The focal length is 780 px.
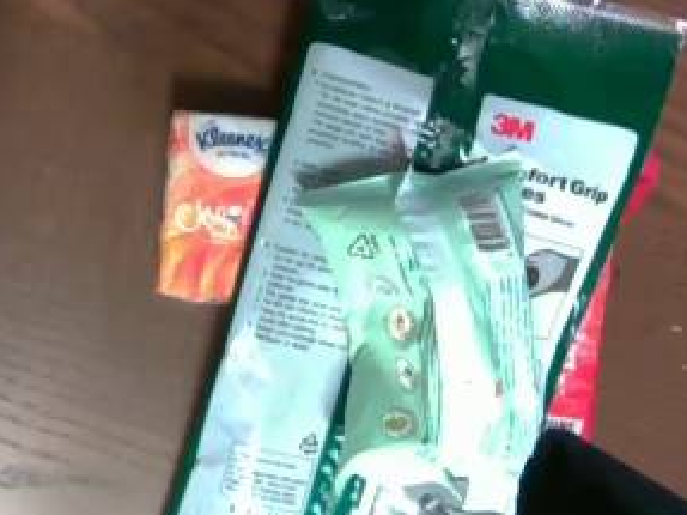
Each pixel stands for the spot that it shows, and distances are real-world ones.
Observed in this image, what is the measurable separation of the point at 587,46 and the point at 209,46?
5.96 inches

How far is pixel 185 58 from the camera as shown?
1.078 feet

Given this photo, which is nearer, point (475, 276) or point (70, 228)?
point (475, 276)

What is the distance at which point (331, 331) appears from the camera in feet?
1.026

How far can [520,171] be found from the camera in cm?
31.0

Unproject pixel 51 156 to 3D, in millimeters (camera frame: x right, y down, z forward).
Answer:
(-124, -42, 314)

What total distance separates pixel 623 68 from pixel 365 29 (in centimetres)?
10.0

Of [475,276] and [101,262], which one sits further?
[101,262]

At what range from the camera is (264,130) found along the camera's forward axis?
30.8 cm

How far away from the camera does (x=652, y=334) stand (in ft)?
1.281

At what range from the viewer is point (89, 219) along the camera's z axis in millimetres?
319

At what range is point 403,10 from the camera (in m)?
0.306

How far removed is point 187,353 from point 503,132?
156 millimetres

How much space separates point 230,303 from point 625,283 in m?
0.182

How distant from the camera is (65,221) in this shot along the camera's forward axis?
316 millimetres

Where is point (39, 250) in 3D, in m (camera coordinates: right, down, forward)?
(-0.128, -0.002, 0.313)

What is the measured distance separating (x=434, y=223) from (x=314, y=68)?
7.7 centimetres

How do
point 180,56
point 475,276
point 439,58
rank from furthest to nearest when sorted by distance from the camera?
point 180,56 > point 439,58 > point 475,276

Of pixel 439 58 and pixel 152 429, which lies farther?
pixel 152 429

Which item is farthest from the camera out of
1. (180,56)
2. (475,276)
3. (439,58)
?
(180,56)

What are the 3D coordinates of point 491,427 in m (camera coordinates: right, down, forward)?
(0.051, 0.061, 0.301)

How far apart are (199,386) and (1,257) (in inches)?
3.98

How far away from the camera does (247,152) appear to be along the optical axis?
0.306 meters
